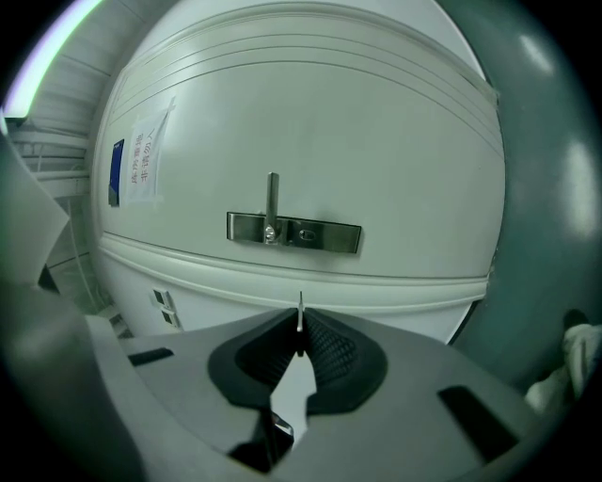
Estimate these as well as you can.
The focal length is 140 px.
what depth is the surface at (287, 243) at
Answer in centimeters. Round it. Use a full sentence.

By my estimate, the surface at (287, 243) is 33 centimetres from the camera.

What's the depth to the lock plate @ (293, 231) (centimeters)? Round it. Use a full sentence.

From where the picture was taken, the lock plate @ (293, 231) is about 33 centimetres away.

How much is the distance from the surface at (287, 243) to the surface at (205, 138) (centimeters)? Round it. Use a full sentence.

In the real scene, the surface at (287, 243) and the surface at (205, 138) are separated by 35 centimetres, point to point.

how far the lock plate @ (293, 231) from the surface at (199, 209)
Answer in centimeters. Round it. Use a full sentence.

The Euclidean distance from the lock plate @ (293, 231) to the surface at (199, 209) measures 26 centimetres.

